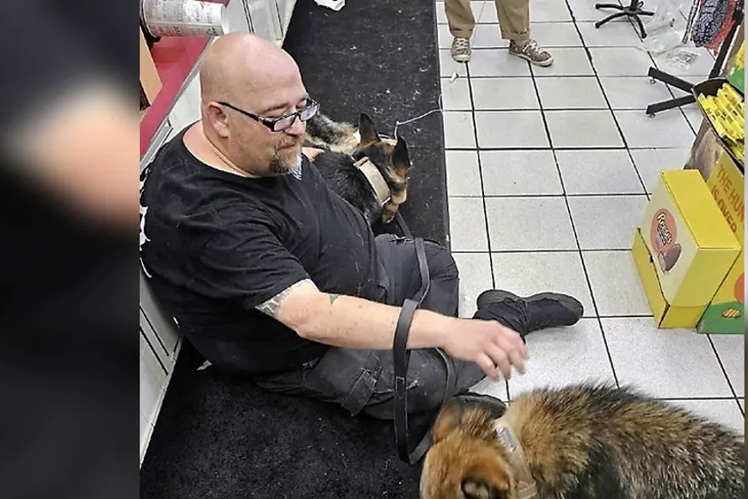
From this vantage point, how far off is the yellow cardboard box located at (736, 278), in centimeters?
~199.9 centimeters.
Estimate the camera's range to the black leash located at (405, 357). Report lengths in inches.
~61.1 inches.
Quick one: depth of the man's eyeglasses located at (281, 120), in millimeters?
~1548 millimeters.
